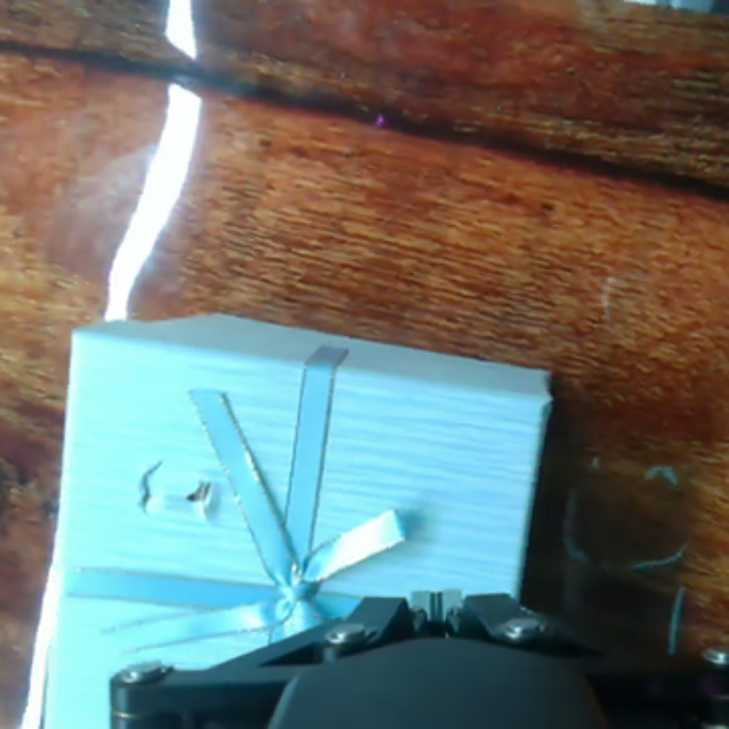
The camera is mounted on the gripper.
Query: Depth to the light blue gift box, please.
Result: 0.293 metres
